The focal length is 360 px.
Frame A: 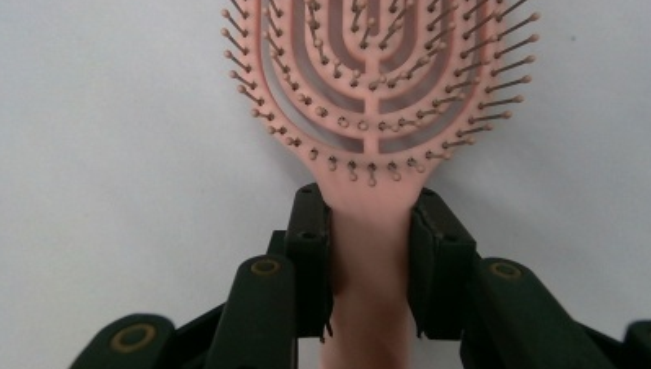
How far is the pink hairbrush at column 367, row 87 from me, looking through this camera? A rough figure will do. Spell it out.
three inches
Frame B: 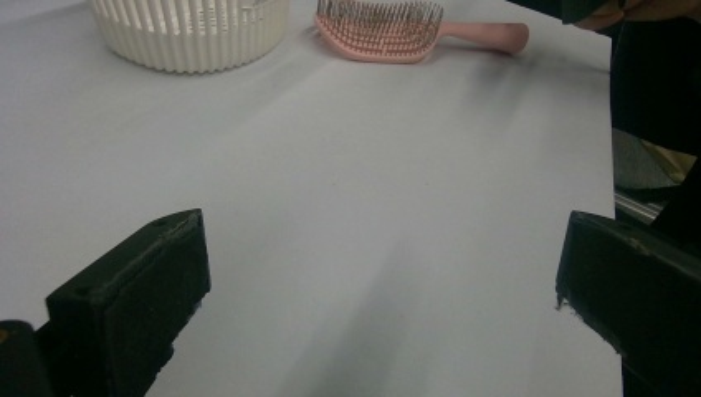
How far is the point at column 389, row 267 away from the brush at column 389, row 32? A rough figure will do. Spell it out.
ten inches
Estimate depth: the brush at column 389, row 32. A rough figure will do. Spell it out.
thirteen inches
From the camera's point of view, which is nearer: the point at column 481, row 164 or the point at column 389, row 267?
the point at column 389, row 267
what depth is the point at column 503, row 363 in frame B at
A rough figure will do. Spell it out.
six inches
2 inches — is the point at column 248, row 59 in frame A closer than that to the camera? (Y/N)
N
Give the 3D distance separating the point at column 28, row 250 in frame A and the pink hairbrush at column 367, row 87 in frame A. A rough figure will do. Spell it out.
five inches
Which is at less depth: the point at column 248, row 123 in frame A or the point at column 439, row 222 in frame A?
the point at column 439, row 222 in frame A
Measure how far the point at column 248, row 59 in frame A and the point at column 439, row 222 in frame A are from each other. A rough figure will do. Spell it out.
two inches
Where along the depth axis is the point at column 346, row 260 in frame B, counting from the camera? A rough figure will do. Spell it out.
seven inches
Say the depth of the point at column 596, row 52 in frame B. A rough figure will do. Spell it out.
seventeen inches
